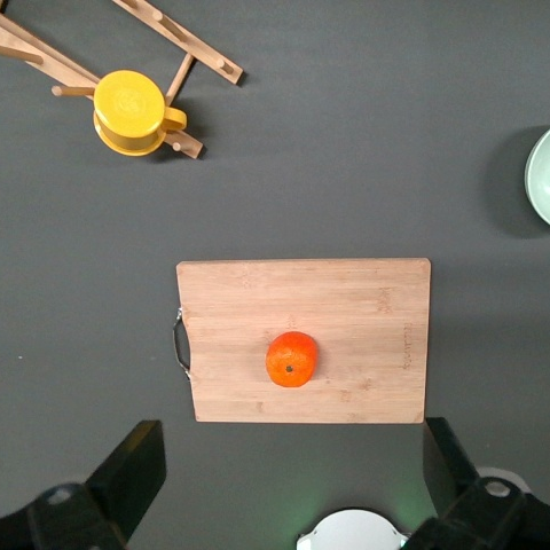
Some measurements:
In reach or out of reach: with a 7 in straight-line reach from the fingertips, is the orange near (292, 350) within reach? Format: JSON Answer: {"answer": false}
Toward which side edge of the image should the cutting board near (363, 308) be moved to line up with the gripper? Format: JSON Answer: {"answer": "left"}
